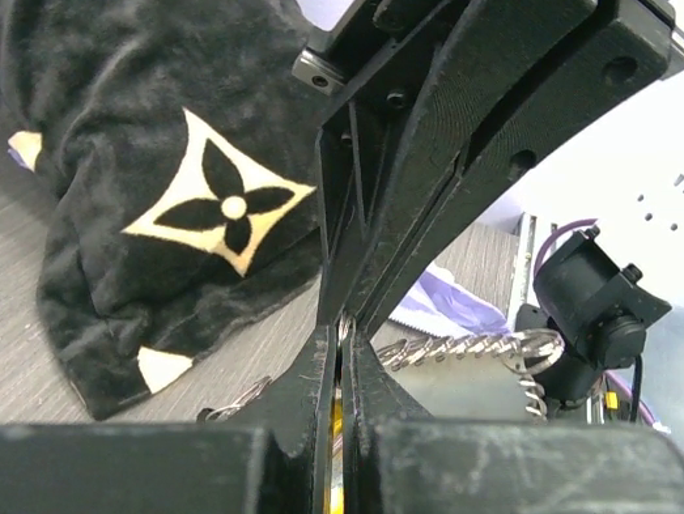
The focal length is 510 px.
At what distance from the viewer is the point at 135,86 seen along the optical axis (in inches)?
15.64

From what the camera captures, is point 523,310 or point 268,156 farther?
point 523,310

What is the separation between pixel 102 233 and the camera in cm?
40.4

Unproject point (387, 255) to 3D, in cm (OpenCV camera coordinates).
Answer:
(1.4, 0.0, 15.3)

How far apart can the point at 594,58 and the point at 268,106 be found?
1.135 ft

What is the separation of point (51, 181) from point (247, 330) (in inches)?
8.64

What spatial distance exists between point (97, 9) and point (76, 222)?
169 millimetres

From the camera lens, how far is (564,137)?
0.139m

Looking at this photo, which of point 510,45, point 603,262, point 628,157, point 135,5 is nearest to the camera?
point 510,45

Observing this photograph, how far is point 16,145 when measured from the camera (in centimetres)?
46.2

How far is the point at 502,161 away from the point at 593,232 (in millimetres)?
271

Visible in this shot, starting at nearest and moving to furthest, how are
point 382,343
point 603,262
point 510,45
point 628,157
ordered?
point 510,45
point 603,262
point 382,343
point 628,157

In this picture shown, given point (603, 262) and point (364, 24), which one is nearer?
point (364, 24)

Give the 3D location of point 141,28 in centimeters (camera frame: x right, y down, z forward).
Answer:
(-15.4, -17.6, 40.0)

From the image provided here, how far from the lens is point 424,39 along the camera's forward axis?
0.463 ft

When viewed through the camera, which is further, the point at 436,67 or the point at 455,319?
the point at 455,319

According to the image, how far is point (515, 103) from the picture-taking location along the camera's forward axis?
0.134m

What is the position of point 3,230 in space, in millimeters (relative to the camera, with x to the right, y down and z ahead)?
(-322, -25, 486)

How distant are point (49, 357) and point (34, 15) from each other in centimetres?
26.7

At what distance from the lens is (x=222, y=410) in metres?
0.379

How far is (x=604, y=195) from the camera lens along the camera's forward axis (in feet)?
2.228

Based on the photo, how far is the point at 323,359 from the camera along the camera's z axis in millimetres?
115
